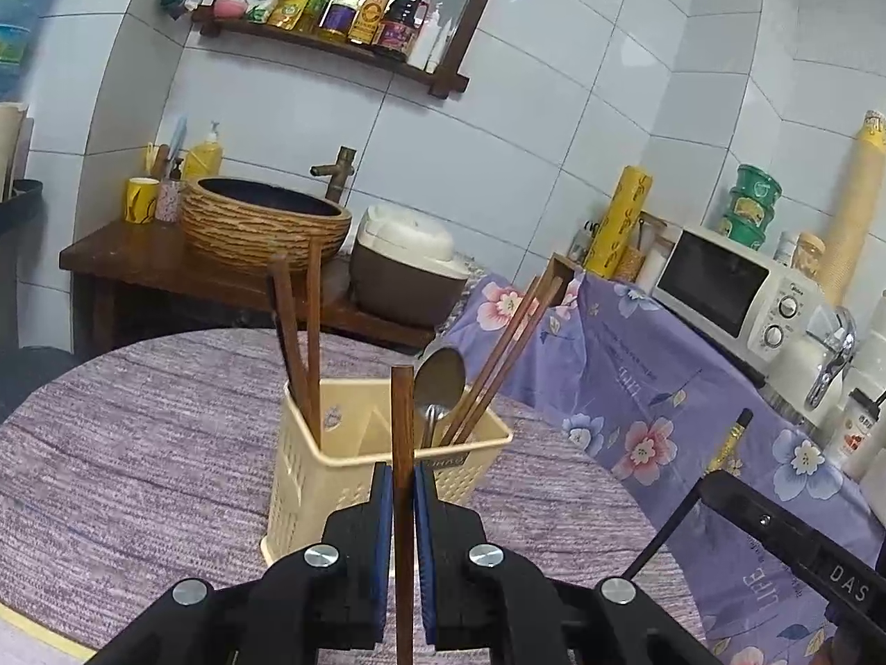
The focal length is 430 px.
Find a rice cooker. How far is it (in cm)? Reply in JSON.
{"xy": [410, 267], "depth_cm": 74.9}
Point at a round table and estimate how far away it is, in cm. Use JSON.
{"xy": [126, 490], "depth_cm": 29.1}
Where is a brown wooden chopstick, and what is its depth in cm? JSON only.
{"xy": [403, 427], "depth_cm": 12.3}
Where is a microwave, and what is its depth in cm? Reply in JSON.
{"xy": [737, 295], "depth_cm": 75.7}
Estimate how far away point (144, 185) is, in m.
0.823
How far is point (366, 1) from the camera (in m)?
0.782
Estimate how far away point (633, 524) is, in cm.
48.1
